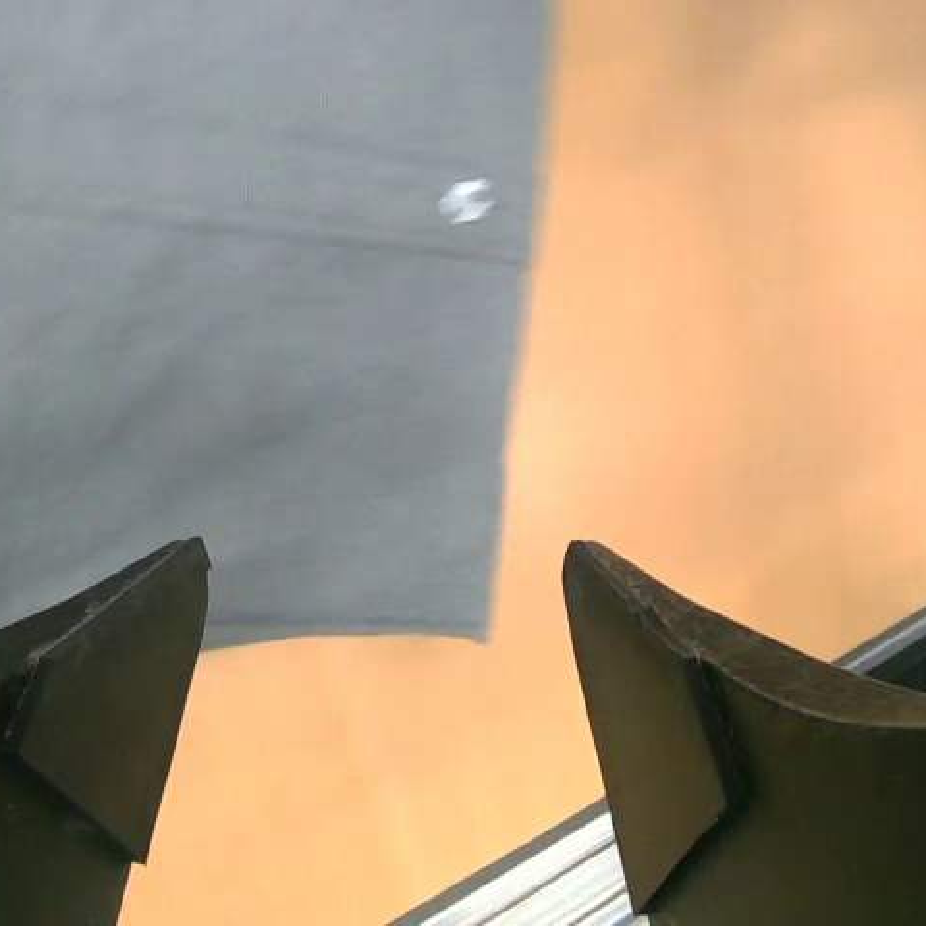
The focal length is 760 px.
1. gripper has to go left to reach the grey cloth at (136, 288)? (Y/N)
Y.
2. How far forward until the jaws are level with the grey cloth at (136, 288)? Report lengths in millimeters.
89
